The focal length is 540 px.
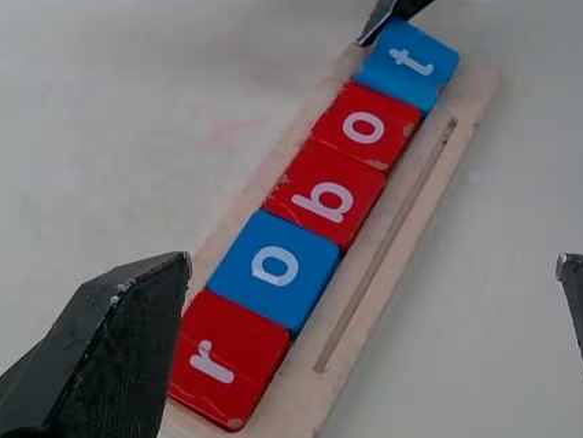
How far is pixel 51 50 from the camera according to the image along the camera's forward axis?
0.741 ft

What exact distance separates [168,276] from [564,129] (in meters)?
0.172

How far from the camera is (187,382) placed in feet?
0.491

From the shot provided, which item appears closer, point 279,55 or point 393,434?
point 393,434

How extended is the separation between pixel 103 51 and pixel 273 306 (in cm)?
13.4

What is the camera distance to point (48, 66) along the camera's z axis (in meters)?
0.222

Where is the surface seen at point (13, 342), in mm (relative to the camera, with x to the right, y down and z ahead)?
(-84, 38, 168)

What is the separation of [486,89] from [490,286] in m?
0.084

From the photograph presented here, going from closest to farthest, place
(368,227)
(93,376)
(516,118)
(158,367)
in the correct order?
1. (93,376)
2. (158,367)
3. (368,227)
4. (516,118)

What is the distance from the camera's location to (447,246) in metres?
0.180

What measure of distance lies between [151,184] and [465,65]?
132 millimetres

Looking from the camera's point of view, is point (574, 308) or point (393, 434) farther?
point (393, 434)

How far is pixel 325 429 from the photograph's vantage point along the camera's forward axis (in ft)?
0.499

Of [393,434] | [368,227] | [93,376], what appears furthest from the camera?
[368,227]

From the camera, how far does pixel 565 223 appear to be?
18.2 centimetres

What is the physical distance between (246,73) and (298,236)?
81 mm

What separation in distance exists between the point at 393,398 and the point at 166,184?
10.5 centimetres

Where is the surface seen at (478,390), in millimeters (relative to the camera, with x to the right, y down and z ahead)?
(55, 51, 156)

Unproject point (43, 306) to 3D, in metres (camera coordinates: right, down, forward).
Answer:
(-0.078, 0.028, 0.173)

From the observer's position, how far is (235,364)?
0.152m

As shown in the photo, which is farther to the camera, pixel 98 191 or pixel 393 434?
pixel 98 191

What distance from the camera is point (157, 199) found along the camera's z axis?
7.54 inches

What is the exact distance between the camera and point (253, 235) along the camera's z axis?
0.568 ft
